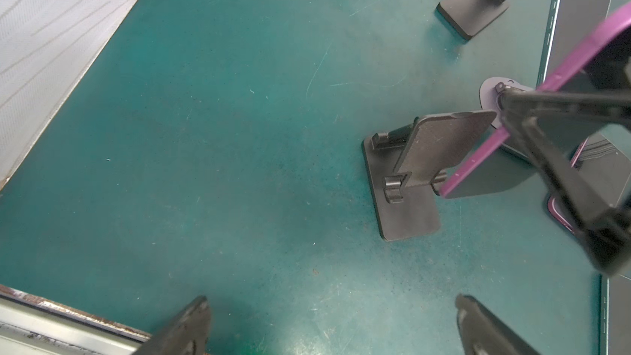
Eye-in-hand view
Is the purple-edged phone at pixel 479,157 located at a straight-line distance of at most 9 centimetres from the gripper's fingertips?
No
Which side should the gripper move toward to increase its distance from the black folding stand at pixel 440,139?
left
